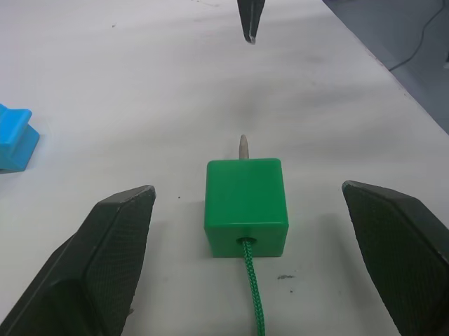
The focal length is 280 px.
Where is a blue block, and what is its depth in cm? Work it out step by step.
Location: (19, 138)
Endpoints: (19, 109), (19, 170)
Apparent span = 170 - 109 = 61 px
Real span ≈ 3.4 cm
Depth = focal length * real span / apparent span = 280 * 3.4 / 61 = 15.6 cm
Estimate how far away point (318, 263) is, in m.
0.10
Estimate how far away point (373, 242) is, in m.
0.08
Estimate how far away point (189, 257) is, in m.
0.11
